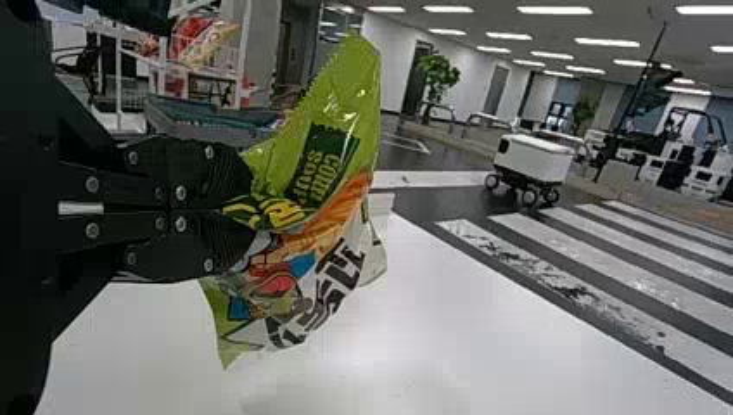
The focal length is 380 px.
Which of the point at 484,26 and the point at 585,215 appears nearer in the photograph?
the point at 585,215

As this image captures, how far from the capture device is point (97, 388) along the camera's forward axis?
0.294m

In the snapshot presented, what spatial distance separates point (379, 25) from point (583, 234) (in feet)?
25.861

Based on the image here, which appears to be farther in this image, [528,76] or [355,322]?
[528,76]

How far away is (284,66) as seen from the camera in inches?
351.43

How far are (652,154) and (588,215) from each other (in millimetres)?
5211

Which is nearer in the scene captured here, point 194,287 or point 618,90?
point 194,287

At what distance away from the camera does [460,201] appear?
3.878 metres

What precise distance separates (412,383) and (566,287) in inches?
95.44

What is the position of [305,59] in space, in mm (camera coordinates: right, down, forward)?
(-1618, -3522, 9013)

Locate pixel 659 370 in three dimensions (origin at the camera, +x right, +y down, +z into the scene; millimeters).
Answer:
(357, 205, 463)

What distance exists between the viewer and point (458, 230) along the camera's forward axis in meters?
3.035

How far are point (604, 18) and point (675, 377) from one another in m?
7.162

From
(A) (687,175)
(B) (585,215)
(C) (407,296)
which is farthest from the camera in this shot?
(A) (687,175)

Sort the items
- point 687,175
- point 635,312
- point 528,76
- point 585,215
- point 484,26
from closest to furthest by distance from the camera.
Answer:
point 635,312 → point 585,215 → point 687,175 → point 484,26 → point 528,76

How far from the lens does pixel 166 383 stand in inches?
12.24

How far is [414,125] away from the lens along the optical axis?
8637 mm

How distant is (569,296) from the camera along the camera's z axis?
2317 millimetres

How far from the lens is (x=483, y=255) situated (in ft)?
8.758

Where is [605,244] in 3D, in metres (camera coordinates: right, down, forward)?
(2.166, 0.360, 3.460)

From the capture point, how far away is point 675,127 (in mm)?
9828

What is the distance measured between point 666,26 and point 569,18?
1.402 meters

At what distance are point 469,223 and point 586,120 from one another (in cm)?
1077.2
